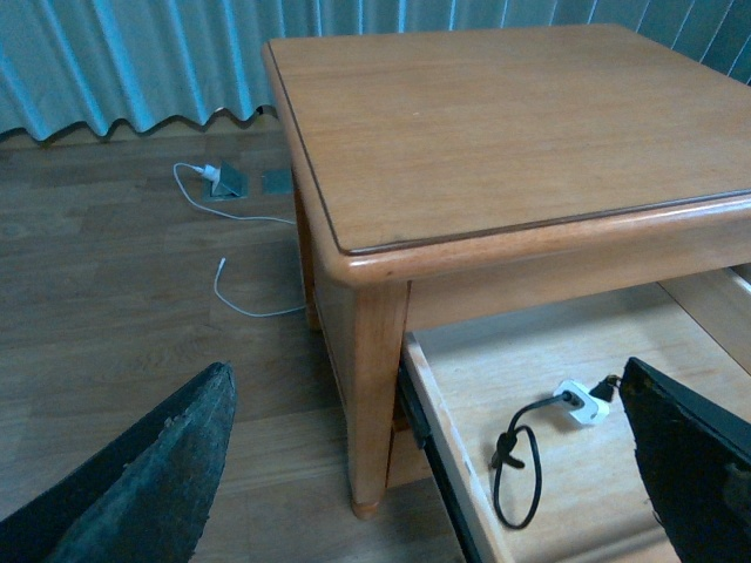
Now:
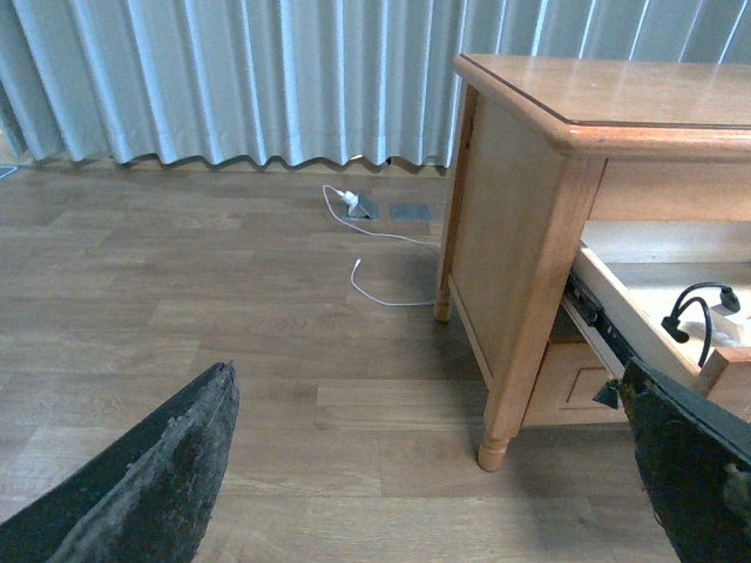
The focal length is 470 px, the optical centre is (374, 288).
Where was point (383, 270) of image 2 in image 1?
[251, 268]
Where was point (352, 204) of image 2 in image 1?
[215, 180]
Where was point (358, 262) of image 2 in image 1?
[223, 261]
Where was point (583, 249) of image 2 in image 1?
[411, 348]
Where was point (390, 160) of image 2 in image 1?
[261, 109]
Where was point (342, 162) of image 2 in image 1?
[201, 121]
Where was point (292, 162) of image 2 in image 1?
[141, 127]
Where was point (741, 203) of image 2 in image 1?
[584, 282]
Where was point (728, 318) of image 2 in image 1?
[573, 415]
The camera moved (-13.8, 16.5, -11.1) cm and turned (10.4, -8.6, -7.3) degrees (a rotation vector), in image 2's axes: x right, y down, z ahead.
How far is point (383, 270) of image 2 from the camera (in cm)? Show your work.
In image 1: (251, 268)
Lens distortion: small
Without the rotation = (251, 268) rotated by (-10.4, 8.6, 7.3) degrees = (322, 342)
Shift in y = 342 - 270 = 72 px
Pixels from centre = 342 - 288 = 54 px
Depth = (focal length × move down - pixels from centre × move ahead) / shift = (470 × 16.5 - 54 × (-11.1)) / 72 = (7755 - (-599.4)) / 72 = 8354.4 / 72 = 116.0 cm
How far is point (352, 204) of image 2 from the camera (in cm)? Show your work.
In image 1: (215, 180)
Lens distortion: small
Without the rotation = (215, 180) rotated by (-10.4, 8.6, 7.3) degrees = (302, 256)
Shift in y = 256 - 204 = 52 px
Pixels from centre = 256 - 288 = -32 px
Depth = (focal length × move down - pixels from centre × move ahead) / shift = (470 × 16.5 - (-32) × (-11.1)) / 52 = (7755 - 355.2) / 52 = 7399.8 / 52 = 142.3 cm
